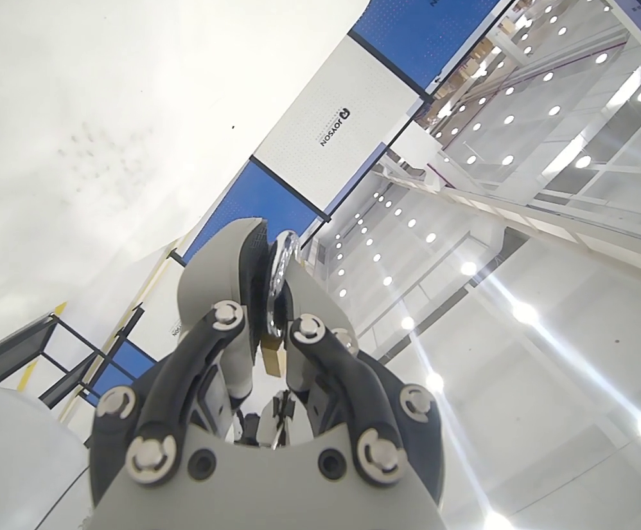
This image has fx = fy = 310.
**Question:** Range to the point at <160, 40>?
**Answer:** 0.170 m

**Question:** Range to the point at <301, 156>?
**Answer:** 3.101 m

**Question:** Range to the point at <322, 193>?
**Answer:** 3.242 m

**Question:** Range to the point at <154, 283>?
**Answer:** 4.014 m

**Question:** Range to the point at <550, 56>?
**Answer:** 8.469 m

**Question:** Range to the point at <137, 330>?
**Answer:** 4.152 m

